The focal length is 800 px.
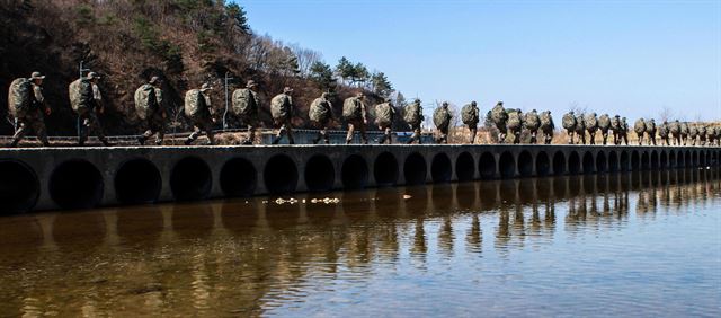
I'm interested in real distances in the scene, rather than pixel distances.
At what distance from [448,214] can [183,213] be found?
25.1ft

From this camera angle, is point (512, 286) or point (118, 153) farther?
point (118, 153)

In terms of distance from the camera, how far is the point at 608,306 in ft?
31.9

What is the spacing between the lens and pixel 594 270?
486 inches

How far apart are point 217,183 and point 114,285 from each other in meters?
17.5

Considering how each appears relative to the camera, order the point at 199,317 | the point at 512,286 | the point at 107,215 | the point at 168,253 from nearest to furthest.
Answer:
1. the point at 199,317
2. the point at 512,286
3. the point at 168,253
4. the point at 107,215

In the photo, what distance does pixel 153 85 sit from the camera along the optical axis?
95.8 ft

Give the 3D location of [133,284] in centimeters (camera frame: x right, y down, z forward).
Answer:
(-328, 182, 1162)

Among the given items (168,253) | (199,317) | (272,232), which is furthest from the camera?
(272,232)

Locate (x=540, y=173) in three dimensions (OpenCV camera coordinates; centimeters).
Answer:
(1204, 94, 5384)

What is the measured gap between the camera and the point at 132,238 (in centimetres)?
1741

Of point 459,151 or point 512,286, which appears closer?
point 512,286

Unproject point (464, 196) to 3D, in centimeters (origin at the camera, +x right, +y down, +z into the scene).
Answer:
(397, 144, 3066)

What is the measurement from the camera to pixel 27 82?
25078mm

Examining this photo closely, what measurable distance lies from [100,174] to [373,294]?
16720 millimetres

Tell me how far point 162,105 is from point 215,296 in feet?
65.5

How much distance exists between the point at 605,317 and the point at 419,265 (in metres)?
4.24

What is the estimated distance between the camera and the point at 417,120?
44.6m

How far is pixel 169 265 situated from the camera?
13461 millimetres

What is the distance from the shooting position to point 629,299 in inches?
397

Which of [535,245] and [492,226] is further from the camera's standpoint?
[492,226]

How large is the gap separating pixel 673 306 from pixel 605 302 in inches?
30.6

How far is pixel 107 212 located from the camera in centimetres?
2366
